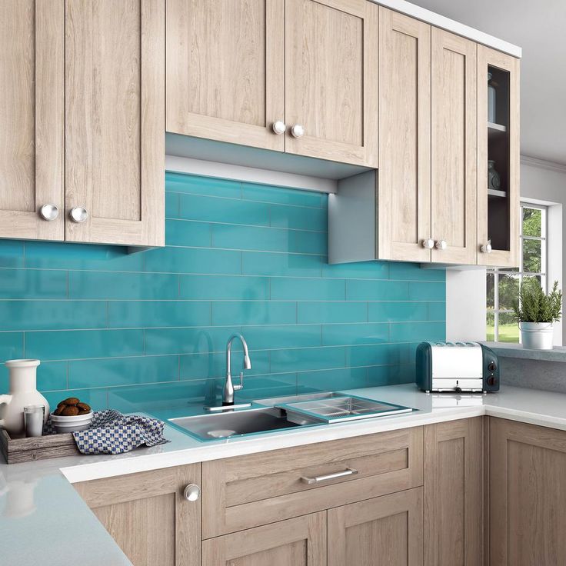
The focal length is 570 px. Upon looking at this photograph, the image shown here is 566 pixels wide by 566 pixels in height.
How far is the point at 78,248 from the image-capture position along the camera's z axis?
1983mm

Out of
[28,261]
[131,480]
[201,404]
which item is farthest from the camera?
[201,404]

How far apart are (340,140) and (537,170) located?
3652 mm

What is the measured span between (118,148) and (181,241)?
559 mm

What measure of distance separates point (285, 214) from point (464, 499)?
4.50ft

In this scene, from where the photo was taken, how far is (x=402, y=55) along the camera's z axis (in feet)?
7.70

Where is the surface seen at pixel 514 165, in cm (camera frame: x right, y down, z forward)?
(111, -56, 271)

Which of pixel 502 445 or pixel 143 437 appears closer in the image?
pixel 143 437

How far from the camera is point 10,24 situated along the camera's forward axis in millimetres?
1561

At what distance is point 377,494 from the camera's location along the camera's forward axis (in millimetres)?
1982

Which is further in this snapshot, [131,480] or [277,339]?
[277,339]

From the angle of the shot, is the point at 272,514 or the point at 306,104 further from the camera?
the point at 306,104

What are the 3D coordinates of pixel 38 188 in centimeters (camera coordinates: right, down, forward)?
(-69, -27, 159)

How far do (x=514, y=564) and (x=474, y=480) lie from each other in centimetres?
34

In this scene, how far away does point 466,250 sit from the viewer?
100 inches

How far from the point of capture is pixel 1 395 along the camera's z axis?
1.56 m

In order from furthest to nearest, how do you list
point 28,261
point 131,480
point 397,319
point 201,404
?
1. point 397,319
2. point 201,404
3. point 28,261
4. point 131,480

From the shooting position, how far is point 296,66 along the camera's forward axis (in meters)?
2.05

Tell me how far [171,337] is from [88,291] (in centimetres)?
36

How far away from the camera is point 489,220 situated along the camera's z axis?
2.65m

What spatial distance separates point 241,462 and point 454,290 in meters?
1.78

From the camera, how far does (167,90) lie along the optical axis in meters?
1.80

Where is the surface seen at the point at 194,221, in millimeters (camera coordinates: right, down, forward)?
(-352, -242, 2240)
